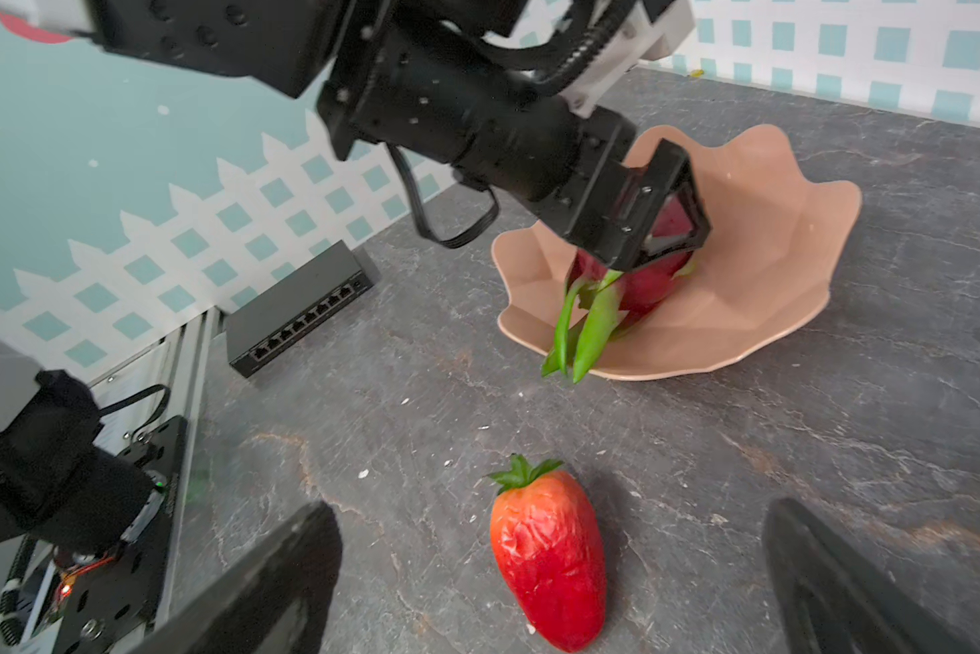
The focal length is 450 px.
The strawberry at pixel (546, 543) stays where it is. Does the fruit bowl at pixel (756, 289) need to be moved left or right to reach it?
Left.
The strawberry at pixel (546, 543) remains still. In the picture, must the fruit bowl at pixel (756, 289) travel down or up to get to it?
Down.
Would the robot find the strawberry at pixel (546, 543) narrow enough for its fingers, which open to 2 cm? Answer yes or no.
No.
